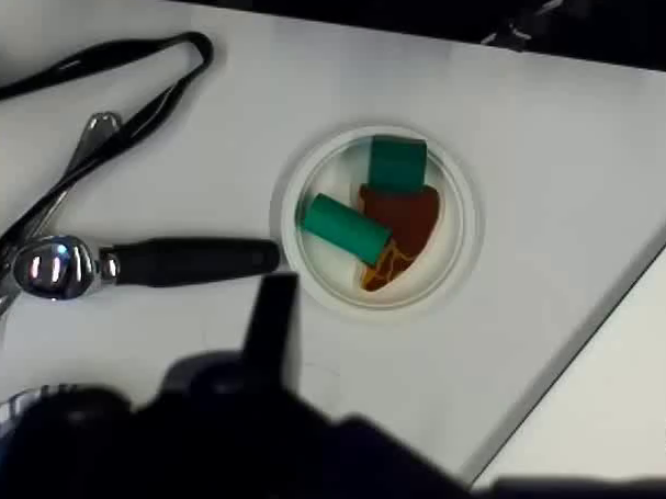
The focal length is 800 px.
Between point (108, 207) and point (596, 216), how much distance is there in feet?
1.256

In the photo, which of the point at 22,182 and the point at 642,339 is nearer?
the point at 22,182

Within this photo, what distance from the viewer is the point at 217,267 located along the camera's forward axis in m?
0.588

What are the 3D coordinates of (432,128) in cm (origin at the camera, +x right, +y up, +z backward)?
(7.8, 9.5, -62.4)

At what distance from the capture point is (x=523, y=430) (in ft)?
2.108

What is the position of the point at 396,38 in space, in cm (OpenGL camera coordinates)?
(4.9, 16.4, -61.6)

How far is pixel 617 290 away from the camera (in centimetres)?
65.7

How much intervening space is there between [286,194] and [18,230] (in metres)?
0.187

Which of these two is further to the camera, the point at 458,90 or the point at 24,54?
the point at 458,90

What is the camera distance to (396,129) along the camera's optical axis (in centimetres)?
61.5

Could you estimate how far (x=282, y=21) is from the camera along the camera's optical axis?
60.1 cm

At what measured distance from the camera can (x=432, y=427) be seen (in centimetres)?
64.4

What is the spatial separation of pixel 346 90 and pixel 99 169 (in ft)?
0.629

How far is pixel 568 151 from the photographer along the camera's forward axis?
643mm

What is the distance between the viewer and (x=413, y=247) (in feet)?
2.014

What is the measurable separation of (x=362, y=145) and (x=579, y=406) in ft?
0.897

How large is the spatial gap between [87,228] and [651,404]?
1.524ft

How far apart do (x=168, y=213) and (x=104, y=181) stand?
0.050 meters

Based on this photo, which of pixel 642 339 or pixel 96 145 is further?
pixel 642 339

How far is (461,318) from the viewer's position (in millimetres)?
639

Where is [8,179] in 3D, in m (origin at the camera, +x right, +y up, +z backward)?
(-0.229, 0.050, -0.575)
